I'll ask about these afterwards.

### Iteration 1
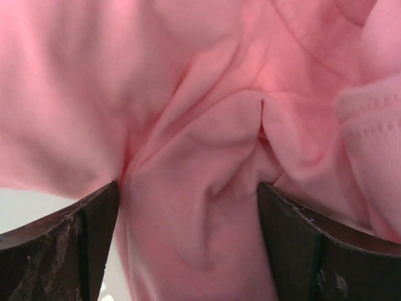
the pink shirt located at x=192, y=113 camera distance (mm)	141
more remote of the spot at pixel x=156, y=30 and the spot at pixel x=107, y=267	spot at pixel x=107, y=267
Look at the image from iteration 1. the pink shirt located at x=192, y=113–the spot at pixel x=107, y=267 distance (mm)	104

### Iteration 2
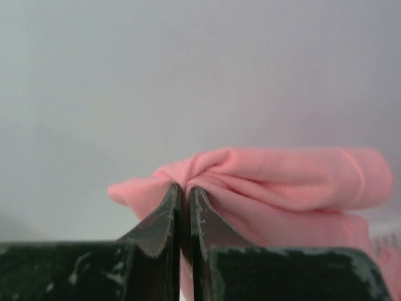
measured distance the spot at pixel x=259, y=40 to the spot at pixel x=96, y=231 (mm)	543
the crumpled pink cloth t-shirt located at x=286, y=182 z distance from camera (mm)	166
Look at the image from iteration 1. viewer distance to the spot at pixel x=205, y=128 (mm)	135

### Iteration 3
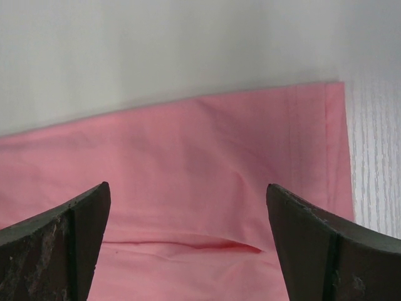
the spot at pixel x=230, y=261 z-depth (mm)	217
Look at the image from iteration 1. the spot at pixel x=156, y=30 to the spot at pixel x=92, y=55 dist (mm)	32
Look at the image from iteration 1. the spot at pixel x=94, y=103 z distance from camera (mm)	132
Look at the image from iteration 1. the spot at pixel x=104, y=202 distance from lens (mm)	121
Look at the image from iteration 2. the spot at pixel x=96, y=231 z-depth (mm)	605
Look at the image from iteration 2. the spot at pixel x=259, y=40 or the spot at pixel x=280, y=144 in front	spot at pixel x=259, y=40
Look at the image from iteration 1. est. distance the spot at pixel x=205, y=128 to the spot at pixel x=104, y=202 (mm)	59
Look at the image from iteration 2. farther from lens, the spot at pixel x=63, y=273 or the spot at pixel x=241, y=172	spot at pixel x=241, y=172
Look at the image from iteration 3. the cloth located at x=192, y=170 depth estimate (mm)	220
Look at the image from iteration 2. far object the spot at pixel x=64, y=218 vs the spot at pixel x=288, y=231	spot at pixel x=64, y=218
